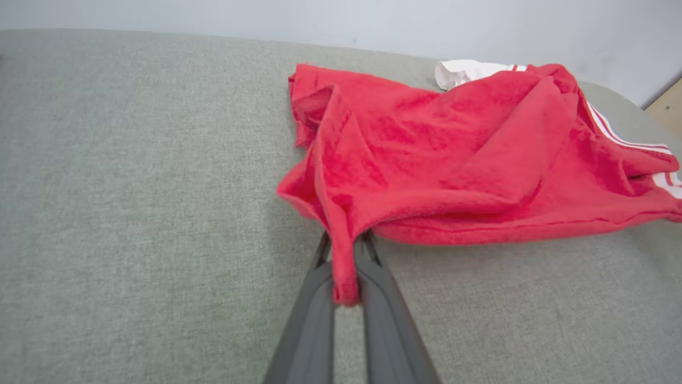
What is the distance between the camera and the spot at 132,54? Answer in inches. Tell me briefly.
Roughly 8.9 in from the viewpoint.
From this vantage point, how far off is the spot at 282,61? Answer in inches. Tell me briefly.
10.3 in, roughly.
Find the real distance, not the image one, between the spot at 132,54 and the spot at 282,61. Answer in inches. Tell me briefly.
Approximately 5.1 in.
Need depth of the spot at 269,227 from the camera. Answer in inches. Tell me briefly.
Maybe 5.7 in.
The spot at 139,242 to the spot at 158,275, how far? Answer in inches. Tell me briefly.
Just about 0.8 in.
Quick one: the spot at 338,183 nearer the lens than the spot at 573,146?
Yes
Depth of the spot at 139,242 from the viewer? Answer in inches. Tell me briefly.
Somewhere near 5.1 in.
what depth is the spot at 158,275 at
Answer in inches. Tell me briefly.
Depth: 4.9 in.
